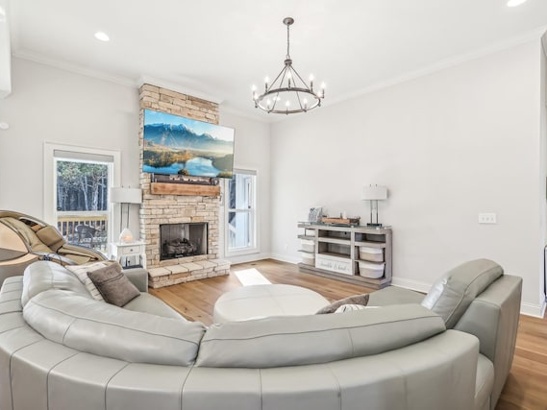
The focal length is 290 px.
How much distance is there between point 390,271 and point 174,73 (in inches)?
165

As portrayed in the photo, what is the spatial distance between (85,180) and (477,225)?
5146 millimetres

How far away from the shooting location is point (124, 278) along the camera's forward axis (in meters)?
2.20

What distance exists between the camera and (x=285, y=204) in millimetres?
6022

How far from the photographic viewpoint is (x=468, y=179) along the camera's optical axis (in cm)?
368

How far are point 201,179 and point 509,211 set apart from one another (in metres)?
4.18

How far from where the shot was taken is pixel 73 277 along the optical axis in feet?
5.65

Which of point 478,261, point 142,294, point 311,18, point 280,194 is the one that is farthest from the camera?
point 280,194

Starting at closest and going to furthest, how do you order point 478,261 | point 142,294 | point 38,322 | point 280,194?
point 38,322, point 478,261, point 142,294, point 280,194

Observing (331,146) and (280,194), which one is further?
(280,194)

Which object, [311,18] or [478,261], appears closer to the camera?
[478,261]

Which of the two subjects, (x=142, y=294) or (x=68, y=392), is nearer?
(x=68, y=392)

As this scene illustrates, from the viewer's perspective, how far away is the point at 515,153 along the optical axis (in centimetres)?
336

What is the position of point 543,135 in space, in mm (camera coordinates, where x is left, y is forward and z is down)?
(-2956, 3341, -759)

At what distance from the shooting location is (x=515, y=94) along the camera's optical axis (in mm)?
3358

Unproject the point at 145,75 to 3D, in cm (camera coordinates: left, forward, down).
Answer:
(182, 409, -184)

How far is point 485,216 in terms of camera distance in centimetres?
355

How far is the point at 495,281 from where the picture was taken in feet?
5.67

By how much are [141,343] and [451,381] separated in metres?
0.94

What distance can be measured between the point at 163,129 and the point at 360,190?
3.20 metres

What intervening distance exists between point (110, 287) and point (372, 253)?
3.40 metres

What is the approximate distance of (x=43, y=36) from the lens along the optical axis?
10.3ft

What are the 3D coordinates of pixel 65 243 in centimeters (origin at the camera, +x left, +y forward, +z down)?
(235, 323, 43)
